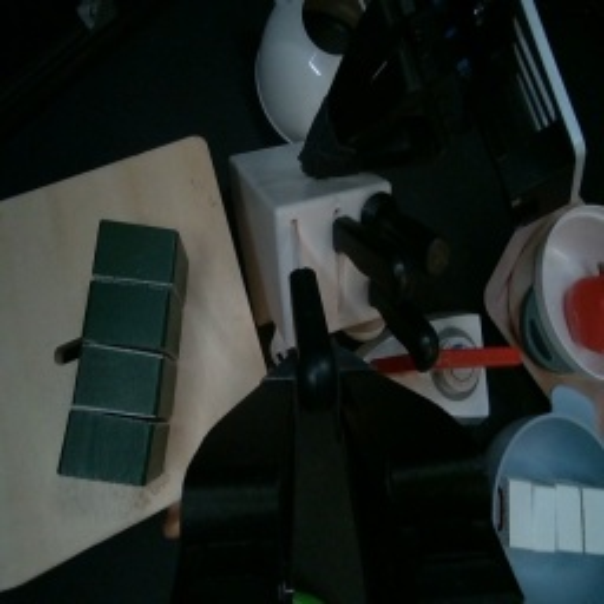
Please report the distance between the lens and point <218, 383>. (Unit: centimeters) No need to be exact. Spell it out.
twenty centimetres

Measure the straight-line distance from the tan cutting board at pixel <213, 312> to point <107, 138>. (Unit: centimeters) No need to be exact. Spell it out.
twenty centimetres

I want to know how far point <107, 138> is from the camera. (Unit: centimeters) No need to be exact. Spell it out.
thirty-two centimetres

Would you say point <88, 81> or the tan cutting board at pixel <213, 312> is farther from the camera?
point <88, 81>

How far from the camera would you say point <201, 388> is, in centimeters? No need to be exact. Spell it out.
nineteen centimetres

